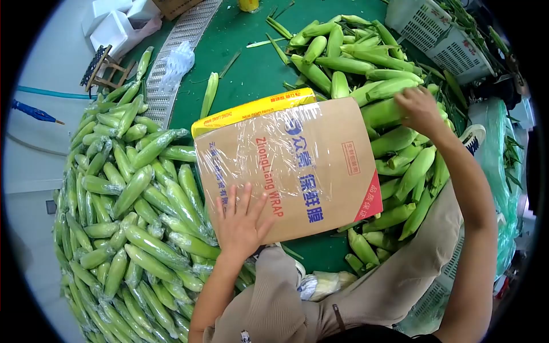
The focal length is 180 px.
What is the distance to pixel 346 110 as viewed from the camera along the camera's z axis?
381 mm

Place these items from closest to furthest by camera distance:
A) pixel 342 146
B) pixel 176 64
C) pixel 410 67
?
1. pixel 342 146
2. pixel 410 67
3. pixel 176 64

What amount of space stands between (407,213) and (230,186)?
1.772ft

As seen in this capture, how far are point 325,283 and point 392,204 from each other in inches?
13.23

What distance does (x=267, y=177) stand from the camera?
1.312ft

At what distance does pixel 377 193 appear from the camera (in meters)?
0.371

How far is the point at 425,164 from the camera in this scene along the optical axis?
39.6cm

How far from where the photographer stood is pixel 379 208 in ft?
1.220

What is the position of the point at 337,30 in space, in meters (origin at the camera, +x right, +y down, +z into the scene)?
(0.264, -0.573, 0.506)

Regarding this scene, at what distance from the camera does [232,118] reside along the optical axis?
0.519m

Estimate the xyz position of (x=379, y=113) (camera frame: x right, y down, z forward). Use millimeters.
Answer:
(270, -146, 370)

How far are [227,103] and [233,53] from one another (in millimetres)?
250

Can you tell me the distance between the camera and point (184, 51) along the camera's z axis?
56.8 cm

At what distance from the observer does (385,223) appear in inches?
18.57

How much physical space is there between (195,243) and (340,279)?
496mm

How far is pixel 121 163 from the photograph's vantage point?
19.03 inches

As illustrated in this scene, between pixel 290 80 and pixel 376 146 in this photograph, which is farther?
pixel 290 80

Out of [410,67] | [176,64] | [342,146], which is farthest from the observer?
[176,64]

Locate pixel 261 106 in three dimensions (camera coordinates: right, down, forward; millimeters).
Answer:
(-34, -198, 512)

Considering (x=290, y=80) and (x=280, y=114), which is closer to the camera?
(x=280, y=114)

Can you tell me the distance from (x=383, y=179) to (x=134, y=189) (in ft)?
2.705

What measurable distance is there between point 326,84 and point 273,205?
1.473 ft

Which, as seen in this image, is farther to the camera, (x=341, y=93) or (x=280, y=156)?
(x=341, y=93)
